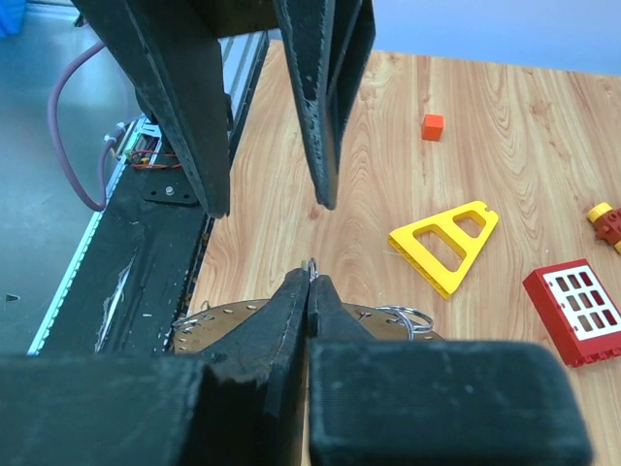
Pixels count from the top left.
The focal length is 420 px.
the point at [347, 249] z-depth: 48.1cm
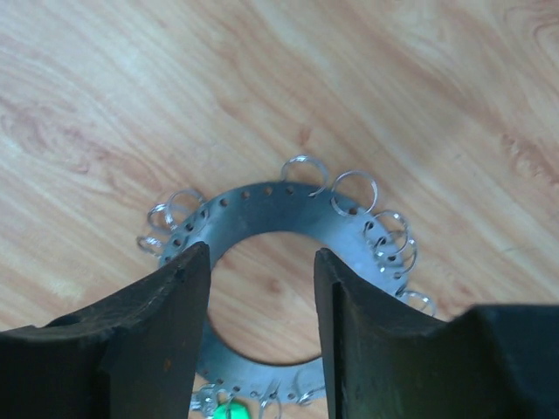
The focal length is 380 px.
the point at [441, 183] z-depth: 19.2cm
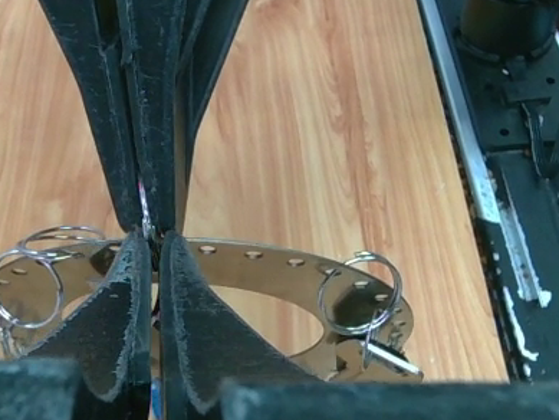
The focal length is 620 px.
the point at [150, 194] z-depth: 13.9cm
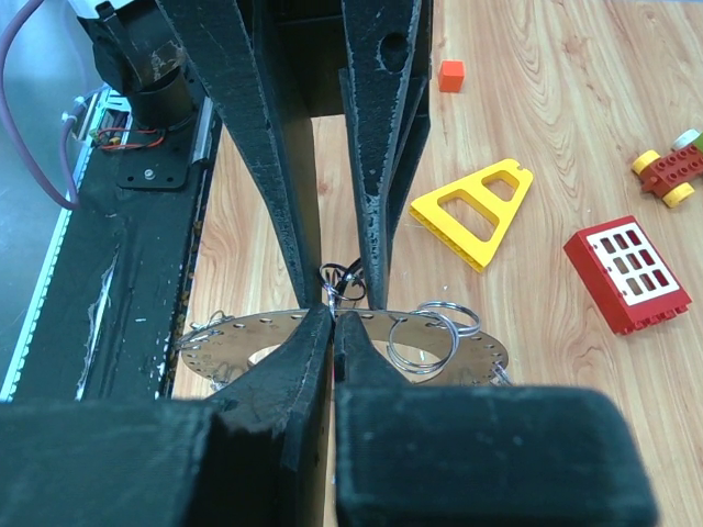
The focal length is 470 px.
the point at [644, 138] z-depth: 53.9cm
